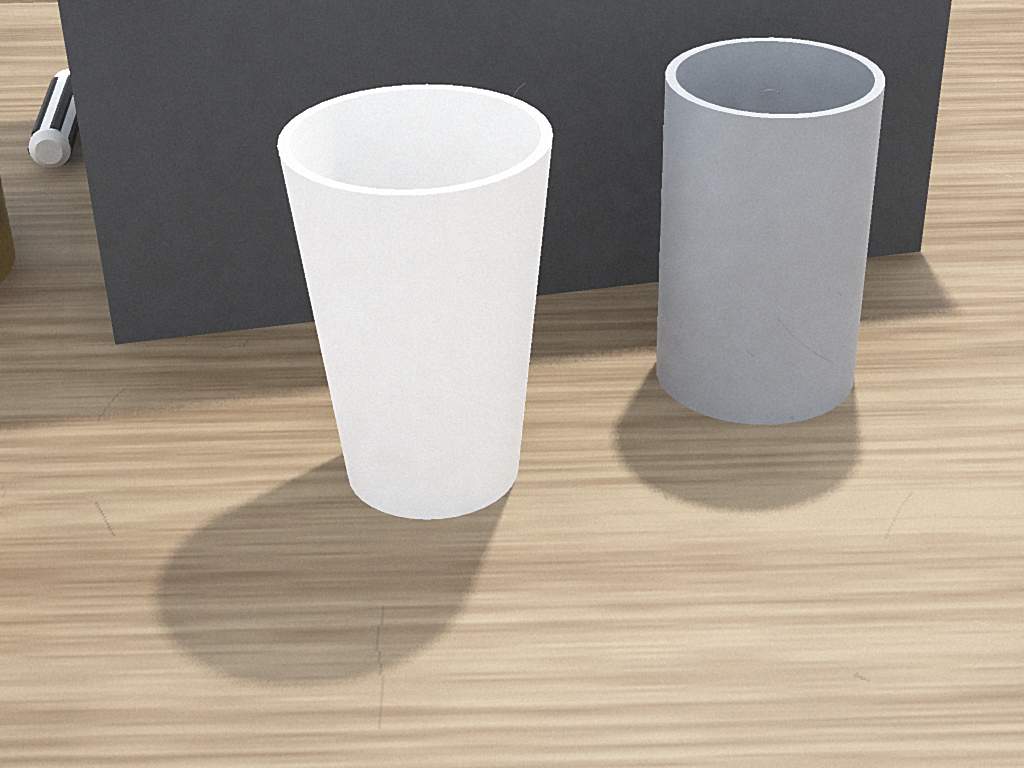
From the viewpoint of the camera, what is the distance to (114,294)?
571 mm

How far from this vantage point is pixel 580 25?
21.85 inches

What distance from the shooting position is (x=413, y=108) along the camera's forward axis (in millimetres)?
486

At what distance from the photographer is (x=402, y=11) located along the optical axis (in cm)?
54.0

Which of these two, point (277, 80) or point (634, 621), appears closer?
point (634, 621)

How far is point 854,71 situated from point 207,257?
0.225 meters

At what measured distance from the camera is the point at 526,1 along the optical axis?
21.53 inches

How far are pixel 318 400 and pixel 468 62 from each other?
12.3 centimetres

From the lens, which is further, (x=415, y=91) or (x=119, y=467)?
(x=119, y=467)

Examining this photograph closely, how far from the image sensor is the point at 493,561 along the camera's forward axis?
47.3cm

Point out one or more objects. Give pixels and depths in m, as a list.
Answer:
- screwdriver (55, 124): 0.704 m

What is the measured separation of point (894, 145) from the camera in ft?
1.980

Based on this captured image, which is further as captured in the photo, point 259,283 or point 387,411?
point 259,283

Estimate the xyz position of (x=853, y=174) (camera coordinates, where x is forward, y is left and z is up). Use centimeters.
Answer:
(49.3, -10.1, 6.2)

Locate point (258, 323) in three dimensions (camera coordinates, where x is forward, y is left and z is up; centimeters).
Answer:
(58.9, 9.0, 2.1)

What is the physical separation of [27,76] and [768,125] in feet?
1.489

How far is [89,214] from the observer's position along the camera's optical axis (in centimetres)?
67.1
